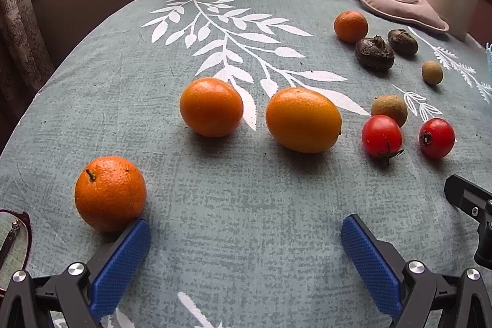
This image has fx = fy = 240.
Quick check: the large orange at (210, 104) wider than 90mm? no
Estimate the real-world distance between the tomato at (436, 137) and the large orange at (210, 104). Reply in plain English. Somewhere around 150mm.
